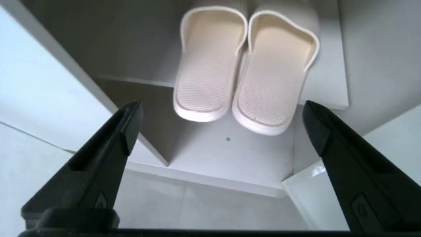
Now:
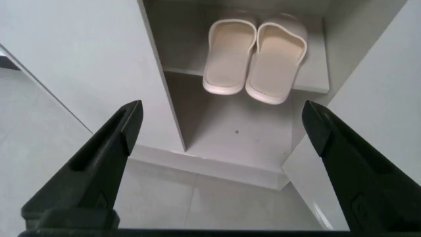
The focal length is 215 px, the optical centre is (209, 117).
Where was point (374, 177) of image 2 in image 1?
on the gripper
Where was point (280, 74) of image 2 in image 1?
[281, 87]
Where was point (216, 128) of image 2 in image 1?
[203, 136]
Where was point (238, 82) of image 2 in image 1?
[221, 104]
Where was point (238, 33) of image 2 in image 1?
[221, 26]
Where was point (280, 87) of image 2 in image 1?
[282, 109]
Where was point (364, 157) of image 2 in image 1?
on the gripper
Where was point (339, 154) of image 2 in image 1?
on the gripper
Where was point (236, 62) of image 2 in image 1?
[219, 70]
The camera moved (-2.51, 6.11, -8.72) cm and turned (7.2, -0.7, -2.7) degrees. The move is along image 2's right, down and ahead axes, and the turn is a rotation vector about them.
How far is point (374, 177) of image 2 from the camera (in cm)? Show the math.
Same point in image 1: it moves with the camera, so can't triangulate
Estimated depth ≈ 7.3 cm
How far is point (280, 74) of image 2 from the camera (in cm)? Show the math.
Same point in image 1: (281, 87)
Lens distortion: small
Without the rotation = (281, 87) rotated by (-7.2, 0.7, 2.7) degrees = (284, 118)
Disparity in y = 118 − 74 = 44 px
Pixels from centre = 118 − 117 = 1 px
Depth = (focal length × move down − pixels from centre × move ahead) ÷ disparity = (215 × 6.11 − 1 × (-8.72)) ÷ 44 = (1313.65 − (-8.72)) ÷ 44 = 1322.37 ÷ 44 = 30.1 cm
